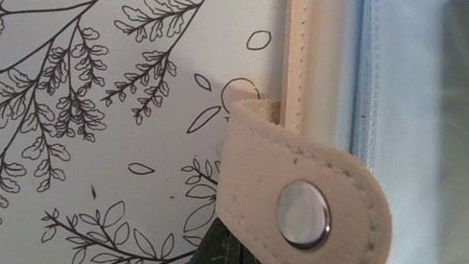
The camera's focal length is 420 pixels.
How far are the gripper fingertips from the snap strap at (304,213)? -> 40 mm
